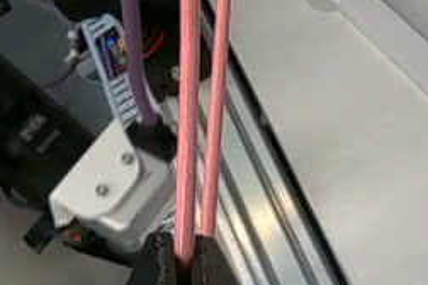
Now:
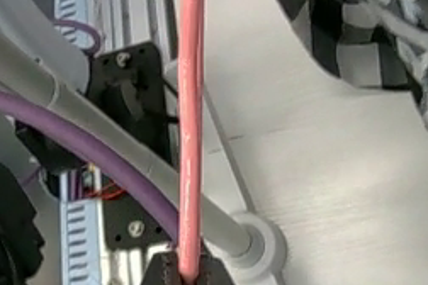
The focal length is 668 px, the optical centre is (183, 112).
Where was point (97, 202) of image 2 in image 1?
[137, 72]
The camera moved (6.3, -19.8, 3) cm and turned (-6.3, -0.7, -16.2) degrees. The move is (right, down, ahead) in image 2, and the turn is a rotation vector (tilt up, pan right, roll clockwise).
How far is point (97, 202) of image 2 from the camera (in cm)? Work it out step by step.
In image 1: (137, 72)
Lens distortion: small
Without the rotation = (137, 72) rotated by (6.3, 0.7, 16.2) degrees = (168, -12)
Shift in y = -12 - 202 = -214 px
Pixels from centre = -12 - 112 = -124 px
Depth = (focal length × move down - pixels from centre × move ahead) / shift = (668 × (-19.8) - (-124) × 3) / (-214) = (-13226.4 - (-372)) / (-214) = -12854.4 / (-214) = 60.1 cm
